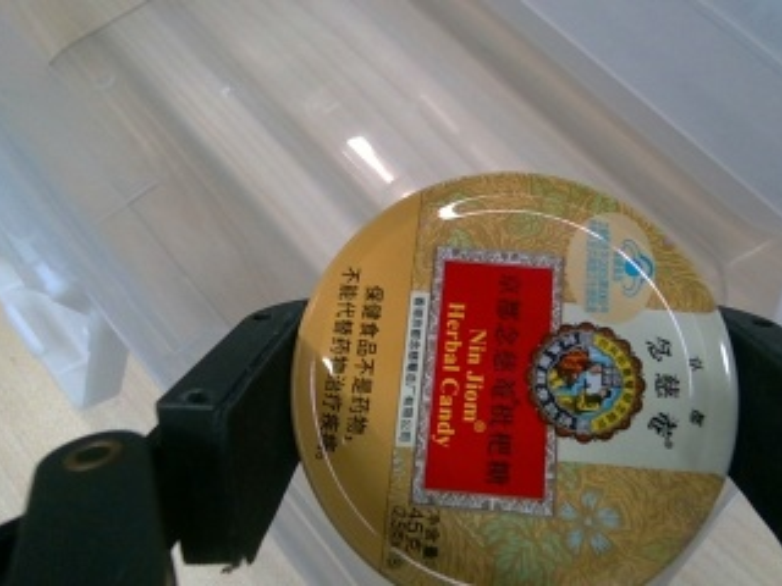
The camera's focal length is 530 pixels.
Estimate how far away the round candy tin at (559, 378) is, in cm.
7.0
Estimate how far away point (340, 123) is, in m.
0.253
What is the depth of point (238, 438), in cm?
6.5
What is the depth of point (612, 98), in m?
0.263
